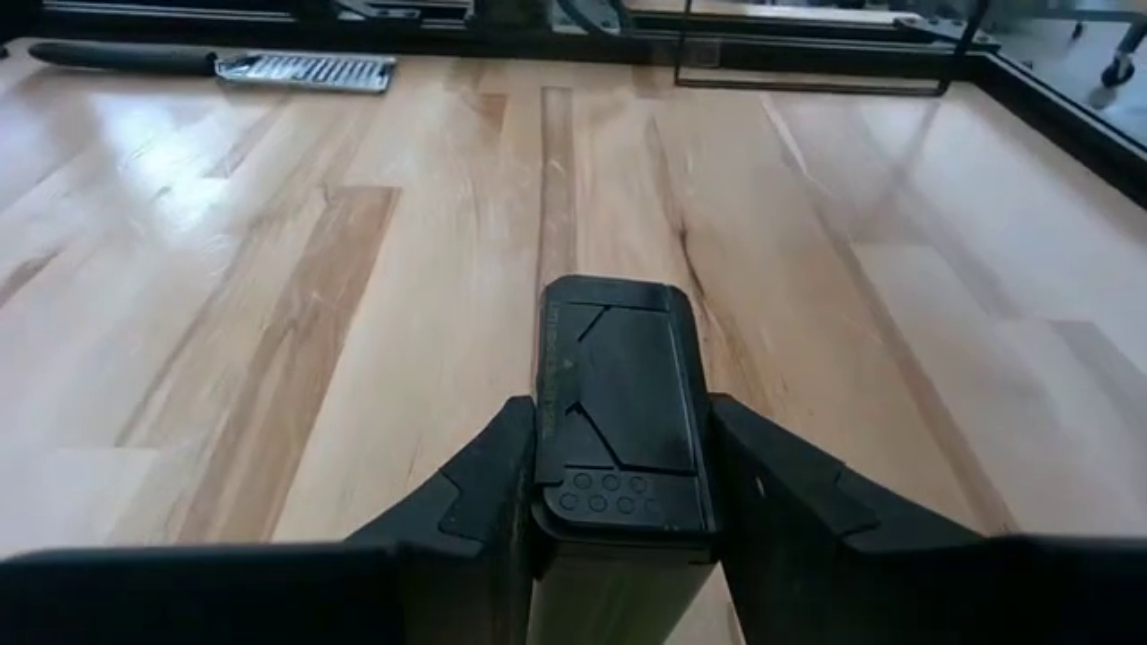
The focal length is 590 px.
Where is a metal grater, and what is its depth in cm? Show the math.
Position in the image: (300, 70)
Endpoints: (215, 67), (389, 75)
Size in the image = sqrt((389 - 215)**2 + (75 - 67)**2) = 174 px
Physical size ~ 11.7 cm
Depth = focal length * physical size / size in the image = 590 * 11.7 / 174 = 39.7 cm
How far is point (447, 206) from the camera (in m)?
0.289
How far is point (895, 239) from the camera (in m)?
0.287
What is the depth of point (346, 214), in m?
0.280
